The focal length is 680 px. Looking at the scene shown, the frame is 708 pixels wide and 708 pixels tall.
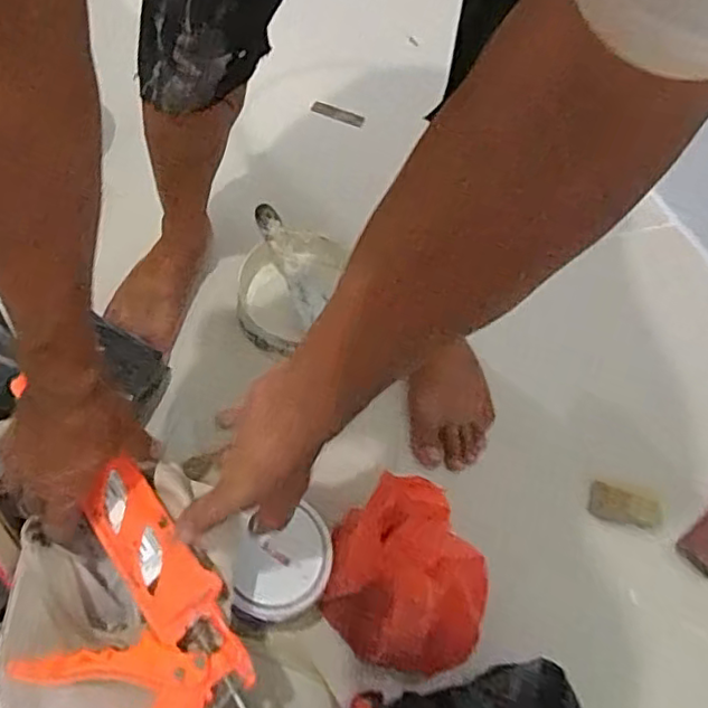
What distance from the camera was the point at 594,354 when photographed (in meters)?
1.135

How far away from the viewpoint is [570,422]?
3.606 feet

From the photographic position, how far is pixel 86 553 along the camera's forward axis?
0.587 metres

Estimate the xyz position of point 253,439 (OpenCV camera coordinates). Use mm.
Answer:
(-74, 53, 473)

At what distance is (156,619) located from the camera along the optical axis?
522 millimetres

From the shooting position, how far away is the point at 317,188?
120.0 centimetres

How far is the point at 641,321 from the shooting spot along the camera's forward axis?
44.69 inches

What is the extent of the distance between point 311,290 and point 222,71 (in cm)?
39.9

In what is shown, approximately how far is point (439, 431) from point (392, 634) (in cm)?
31.4

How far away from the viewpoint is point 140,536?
1.783 ft

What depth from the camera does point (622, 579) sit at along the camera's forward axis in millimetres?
930

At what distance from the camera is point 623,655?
0.896m

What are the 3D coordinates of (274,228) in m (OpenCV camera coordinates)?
(-0.118, -0.183, 0.930)

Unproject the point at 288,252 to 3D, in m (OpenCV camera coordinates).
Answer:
(-0.101, -0.151, 0.943)

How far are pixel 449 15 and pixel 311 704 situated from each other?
1105mm
